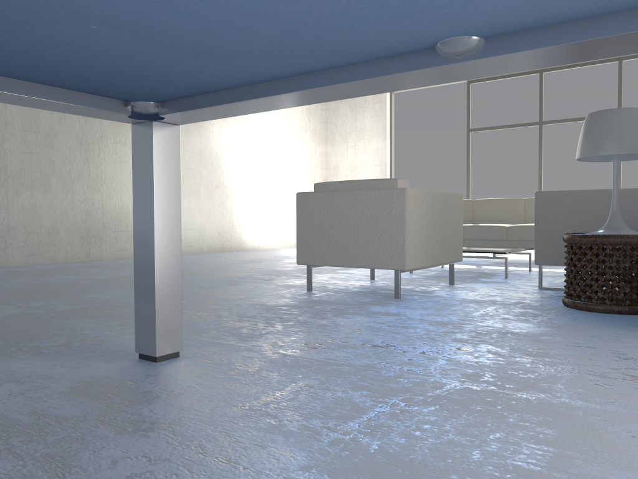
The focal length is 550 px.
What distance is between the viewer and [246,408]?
1.24 m

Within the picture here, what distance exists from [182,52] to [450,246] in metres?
2.59

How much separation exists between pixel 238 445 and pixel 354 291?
2.28 m

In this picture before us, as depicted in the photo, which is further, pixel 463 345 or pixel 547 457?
pixel 463 345

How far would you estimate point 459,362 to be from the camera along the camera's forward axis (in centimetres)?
164

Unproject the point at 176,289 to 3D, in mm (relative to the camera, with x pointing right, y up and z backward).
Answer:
(-439, -152, -1697)

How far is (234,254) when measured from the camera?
6929 mm

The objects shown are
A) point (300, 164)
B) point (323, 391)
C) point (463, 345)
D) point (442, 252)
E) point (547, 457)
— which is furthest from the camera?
point (300, 164)

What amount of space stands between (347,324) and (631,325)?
113cm

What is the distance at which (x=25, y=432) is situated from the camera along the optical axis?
3.64 feet

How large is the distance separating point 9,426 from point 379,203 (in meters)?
2.18

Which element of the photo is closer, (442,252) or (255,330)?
(255,330)

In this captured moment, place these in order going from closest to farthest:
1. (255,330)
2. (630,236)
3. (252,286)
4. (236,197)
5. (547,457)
(547,457) → (255,330) → (630,236) → (252,286) → (236,197)

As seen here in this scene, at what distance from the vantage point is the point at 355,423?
115 cm

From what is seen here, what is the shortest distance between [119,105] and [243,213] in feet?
21.0

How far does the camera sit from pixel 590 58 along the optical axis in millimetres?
1014

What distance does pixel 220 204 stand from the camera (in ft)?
24.6

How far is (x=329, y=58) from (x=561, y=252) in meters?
2.55

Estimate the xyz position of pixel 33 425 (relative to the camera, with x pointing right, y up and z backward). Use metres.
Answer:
(-0.59, -0.39, -1.15)

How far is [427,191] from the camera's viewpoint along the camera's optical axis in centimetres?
311

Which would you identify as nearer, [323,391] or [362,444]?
[362,444]

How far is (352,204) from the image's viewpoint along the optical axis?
3109mm

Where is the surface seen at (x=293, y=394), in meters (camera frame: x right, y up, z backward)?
(-0.06, -0.38, -1.34)
